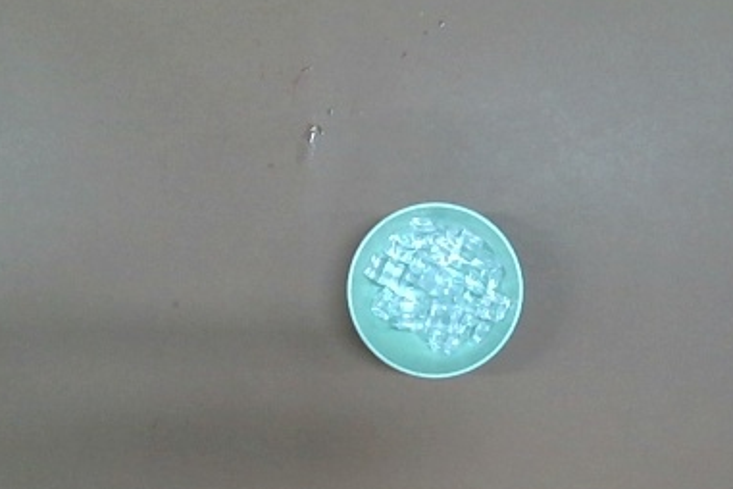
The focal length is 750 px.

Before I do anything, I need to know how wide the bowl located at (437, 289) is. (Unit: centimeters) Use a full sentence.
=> Edge to edge, the bowl located at (437, 289) spans 13.9 centimeters.
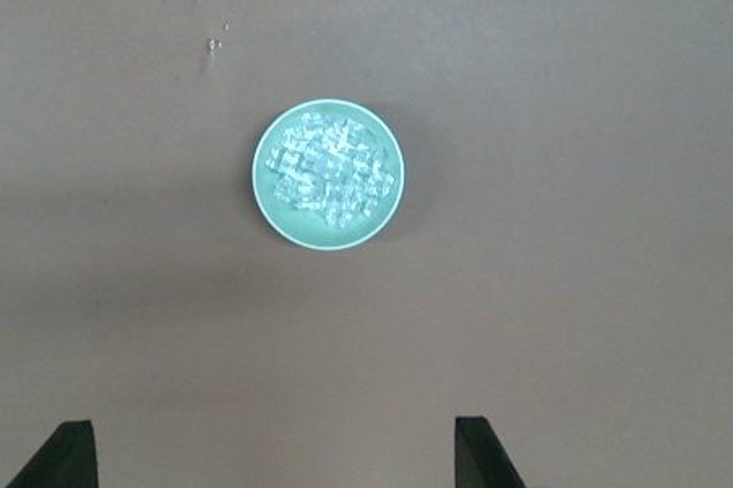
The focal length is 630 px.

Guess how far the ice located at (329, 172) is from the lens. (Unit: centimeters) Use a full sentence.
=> The ice located at (329, 172) appears at a camera distance of 58.6 centimeters.
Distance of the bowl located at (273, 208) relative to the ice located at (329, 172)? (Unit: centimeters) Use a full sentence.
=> Taking depth into account, the ice located at (329, 172) and the bowl located at (273, 208) are 6.2 centimeters apart.
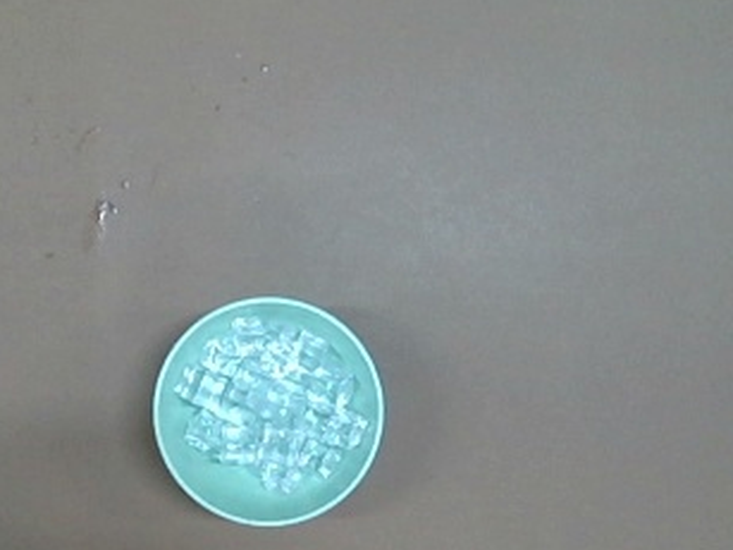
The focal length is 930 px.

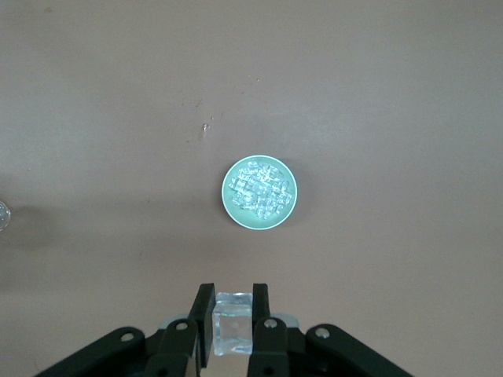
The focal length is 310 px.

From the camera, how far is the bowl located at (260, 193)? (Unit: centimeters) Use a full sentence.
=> The image puts the bowl located at (260, 193) at a depth of 57.3 centimeters.
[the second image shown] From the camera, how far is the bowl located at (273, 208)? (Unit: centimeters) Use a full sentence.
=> The bowl located at (273, 208) appears at a camera distance of 58.2 centimeters.
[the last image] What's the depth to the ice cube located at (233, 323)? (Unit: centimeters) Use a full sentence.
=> In camera coordinates, the ice cube located at (233, 323) has a depth of 14.0 centimeters.
